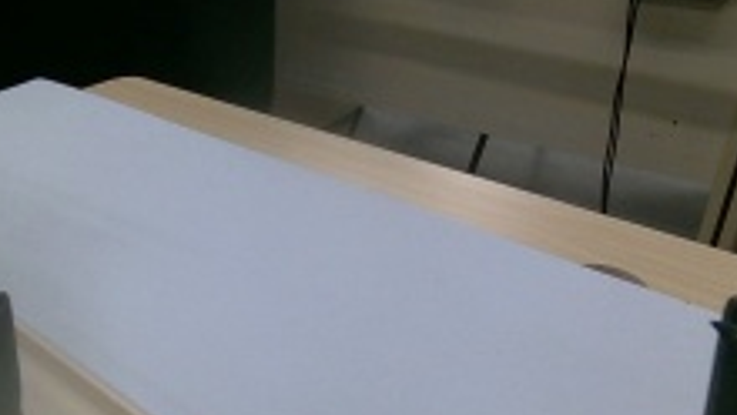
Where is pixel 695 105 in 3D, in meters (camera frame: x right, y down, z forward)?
(0.601, -0.186, 1.441)

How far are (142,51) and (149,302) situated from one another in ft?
2.822

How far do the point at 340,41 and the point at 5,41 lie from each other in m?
0.991

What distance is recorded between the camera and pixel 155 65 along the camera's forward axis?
1.175m

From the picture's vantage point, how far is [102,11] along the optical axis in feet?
3.446

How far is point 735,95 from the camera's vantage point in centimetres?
140.1

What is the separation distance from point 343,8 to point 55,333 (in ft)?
4.978

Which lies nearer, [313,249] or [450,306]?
[450,306]

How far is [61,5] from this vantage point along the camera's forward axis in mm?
987

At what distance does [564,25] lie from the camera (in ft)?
4.924

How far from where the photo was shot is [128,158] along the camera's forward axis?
529 mm

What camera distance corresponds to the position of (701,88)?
1.423 m

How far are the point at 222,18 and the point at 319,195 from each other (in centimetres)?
90.7

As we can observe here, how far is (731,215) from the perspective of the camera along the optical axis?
1.494 m

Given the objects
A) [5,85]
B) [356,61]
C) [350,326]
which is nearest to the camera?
[350,326]

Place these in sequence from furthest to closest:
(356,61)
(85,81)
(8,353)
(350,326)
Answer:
(356,61), (85,81), (350,326), (8,353)

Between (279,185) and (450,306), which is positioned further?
(279,185)

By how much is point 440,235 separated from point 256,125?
0.876ft

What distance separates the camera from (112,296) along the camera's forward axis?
37.3 cm

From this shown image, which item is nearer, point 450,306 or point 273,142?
point 450,306

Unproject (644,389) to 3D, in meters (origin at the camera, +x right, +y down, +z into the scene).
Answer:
(0.119, 0.080, 0.323)

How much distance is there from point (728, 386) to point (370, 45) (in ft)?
5.669

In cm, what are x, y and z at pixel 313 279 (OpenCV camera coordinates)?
(-3.1, 3.9, 39.4)
